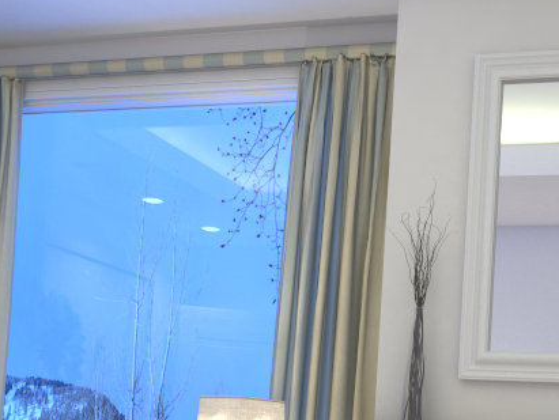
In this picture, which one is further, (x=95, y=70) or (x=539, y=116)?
(x=95, y=70)

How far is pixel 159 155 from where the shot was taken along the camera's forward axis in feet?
14.6

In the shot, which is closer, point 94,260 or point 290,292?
point 290,292

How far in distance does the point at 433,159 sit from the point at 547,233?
16.1 inches

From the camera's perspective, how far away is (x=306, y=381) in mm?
3914

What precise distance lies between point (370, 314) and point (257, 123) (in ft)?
2.84

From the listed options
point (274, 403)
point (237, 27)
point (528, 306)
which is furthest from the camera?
point (237, 27)

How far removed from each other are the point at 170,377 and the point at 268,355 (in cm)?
38

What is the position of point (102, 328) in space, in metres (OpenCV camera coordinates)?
(-0.64, 0.43, 4.37)

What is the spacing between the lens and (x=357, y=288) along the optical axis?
3900 mm

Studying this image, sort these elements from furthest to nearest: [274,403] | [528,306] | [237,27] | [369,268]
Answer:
[237,27] → [369,268] → [274,403] → [528,306]

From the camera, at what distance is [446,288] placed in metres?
3.46

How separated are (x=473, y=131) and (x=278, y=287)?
0.99m

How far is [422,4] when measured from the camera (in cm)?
368

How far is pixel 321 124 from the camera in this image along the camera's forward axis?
4.06 metres

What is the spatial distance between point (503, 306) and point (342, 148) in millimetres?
919

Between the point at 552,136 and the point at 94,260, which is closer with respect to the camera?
the point at 552,136

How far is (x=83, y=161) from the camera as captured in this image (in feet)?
14.9

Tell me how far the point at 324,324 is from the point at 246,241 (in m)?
0.49

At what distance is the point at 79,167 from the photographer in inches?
179

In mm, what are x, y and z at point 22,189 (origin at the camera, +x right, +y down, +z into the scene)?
(-965, -71, 4619)

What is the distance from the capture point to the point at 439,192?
353cm

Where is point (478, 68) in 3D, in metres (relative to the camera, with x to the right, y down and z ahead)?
(0.57, -0.40, 3.54)
